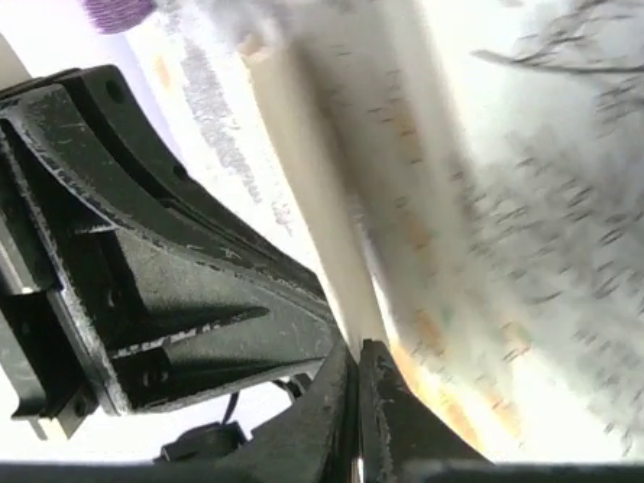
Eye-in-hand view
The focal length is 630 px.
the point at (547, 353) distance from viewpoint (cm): 13.3
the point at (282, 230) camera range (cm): 35.0
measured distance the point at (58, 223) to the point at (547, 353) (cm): 13.2
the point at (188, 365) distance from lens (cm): 20.6
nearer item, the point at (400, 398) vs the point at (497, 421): point at (400, 398)
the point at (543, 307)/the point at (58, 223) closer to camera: point at (543, 307)
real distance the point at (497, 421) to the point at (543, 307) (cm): 6.7
